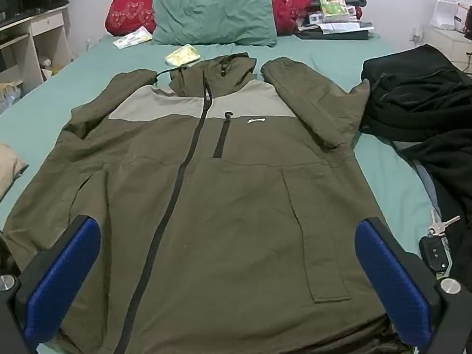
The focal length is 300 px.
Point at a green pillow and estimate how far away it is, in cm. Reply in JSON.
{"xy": [196, 13], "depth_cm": 125.3}
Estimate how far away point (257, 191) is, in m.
0.444
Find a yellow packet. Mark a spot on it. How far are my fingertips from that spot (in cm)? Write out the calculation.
Where the fingertips would meet: at (232, 216), depth ≈ 12.9 cm
Yellow packet: at (185, 55), depth ≈ 104.8 cm
Forward = object depth - fingertip depth = 104.8 - 12.9 = 91.9 cm
Right of the fingertips ≈ -16.1 cm
Down from the fingertips ≈ -31.5 cm
Total distance = sqrt(forward^2 + right^2 + down^2) = sqrt(91.9^2 + (-16.1)^2 + (-31.5)^2) = 98.5 cm
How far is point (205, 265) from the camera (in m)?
0.335
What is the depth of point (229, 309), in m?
0.277
